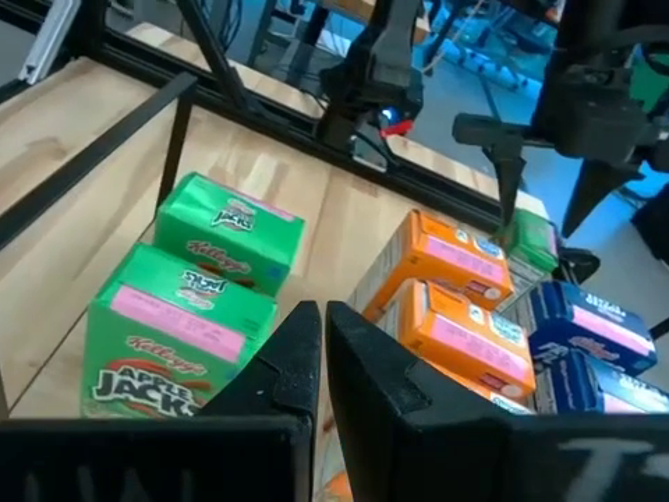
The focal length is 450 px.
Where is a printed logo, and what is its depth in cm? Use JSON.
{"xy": [236, 216], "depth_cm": 23.6}
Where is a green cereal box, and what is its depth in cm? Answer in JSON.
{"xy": [180, 322], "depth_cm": 18.4}
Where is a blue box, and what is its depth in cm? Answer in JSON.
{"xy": [583, 385], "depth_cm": 24.6}
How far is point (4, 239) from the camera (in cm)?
16.5
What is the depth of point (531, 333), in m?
0.303
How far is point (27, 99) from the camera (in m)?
0.508
